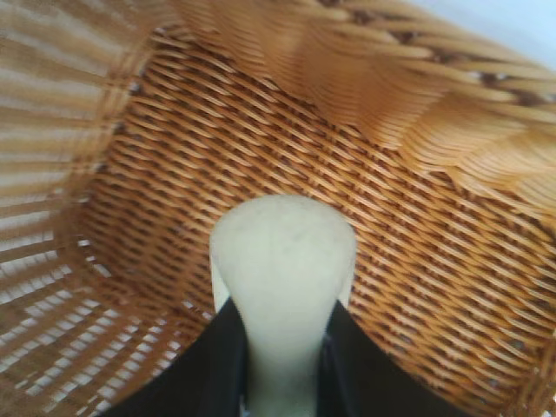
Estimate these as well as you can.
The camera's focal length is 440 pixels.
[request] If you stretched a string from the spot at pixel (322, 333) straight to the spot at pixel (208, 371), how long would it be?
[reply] Roughly 27 mm.
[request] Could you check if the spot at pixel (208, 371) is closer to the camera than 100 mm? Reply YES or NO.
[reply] YES.
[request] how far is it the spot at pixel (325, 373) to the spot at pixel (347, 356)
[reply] Roughly 9 mm.
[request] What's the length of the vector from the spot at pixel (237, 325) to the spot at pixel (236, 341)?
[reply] Roughly 6 mm.
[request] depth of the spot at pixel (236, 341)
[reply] Roughly 87 mm.
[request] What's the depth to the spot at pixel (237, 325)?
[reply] Roughly 93 mm.
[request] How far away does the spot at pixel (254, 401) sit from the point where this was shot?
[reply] Roughly 99 mm.
